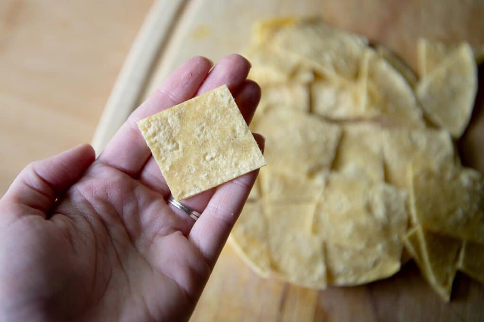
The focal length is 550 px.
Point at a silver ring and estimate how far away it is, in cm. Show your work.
Location: (184, 208)
Endpoints: (168, 198), (198, 217)
Size in the image = √((198 − 168)² + (217 − 198)²) = 36 px
True size ≈ 1.8 cm
Depth = focal length × true size ÷ size in the image = 550 × 1.8 ÷ 36 = 27.5 cm
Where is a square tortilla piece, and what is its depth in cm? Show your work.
Location: (202, 143)
Endpoints: (148, 146), (255, 140)
Size in the image = √((255 − 148)² + (146 − 140)²) = 107 px
True size ≈ 5.2 cm
Depth = focal length × true size ÷ size in the image = 550 × 5.2 ÷ 107 = 26.7 cm
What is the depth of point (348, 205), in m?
0.324
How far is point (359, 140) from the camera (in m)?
0.343
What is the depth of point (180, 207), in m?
0.278
